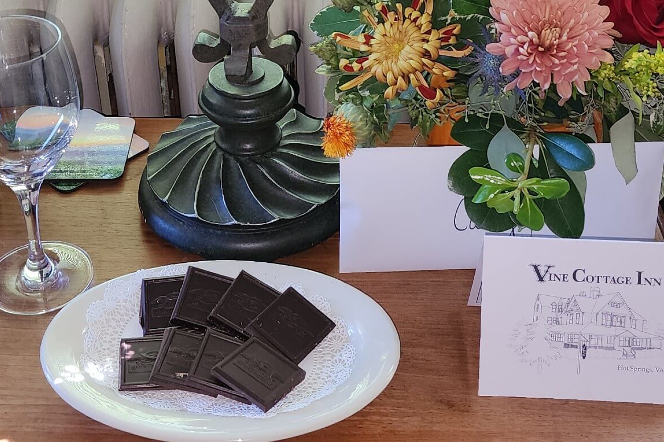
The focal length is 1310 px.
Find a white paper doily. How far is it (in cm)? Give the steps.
Pixel: (126, 324)
Edge pixels: (85, 335), (347, 374)
Size in pixels = sqrt((347 - 85)^2 + (374 - 335)^2) = 265 px
True size ≈ 16.1 cm
Distance from the camera = focal length * true size / size in pixels = 1310 * 16.1 / 265 = 79.6 cm
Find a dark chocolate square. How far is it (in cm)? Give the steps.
Pixel: (258, 373)
Edge pixels: (217, 363), (299, 383)
Size in pixels = sqrt((299 - 217)^2 + (383 - 363)^2) = 84 px
True size ≈ 4.9 cm
Distance from the camera = focal length * true size / size in pixels = 1310 * 4.9 / 84 = 76.4 cm
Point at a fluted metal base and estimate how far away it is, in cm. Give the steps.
Pixel: (238, 233)
Edge pixels: (148, 224), (330, 235)
Size in pixels = sqrt((330 - 148)^2 + (235 - 224)^2) = 182 px
True size ≈ 12.5 cm
Distance from the camera = focal length * true size / size in pixels = 1310 * 12.5 / 182 = 90.0 cm
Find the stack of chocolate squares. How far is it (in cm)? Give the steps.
Pixel: (221, 337)
Edge pixels: (123, 339), (333, 329)
Size in pixels = sqrt((333 - 123)^2 + (339 - 329)^2) = 210 px
True size ≈ 12.8 cm
Distance from the camera = focal length * true size / size in pixels = 1310 * 12.8 / 210 = 79.8 cm
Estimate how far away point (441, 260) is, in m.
0.893
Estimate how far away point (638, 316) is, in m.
0.774
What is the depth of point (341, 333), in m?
0.813
